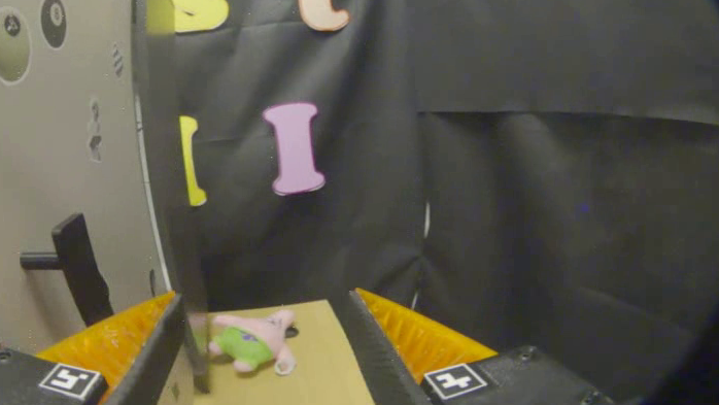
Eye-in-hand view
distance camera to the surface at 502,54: 0.801 meters
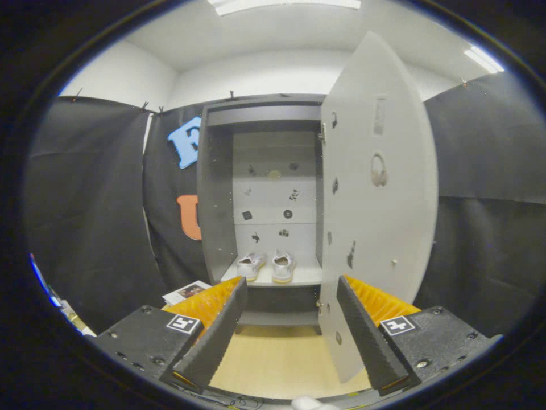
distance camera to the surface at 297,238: 0.776 meters
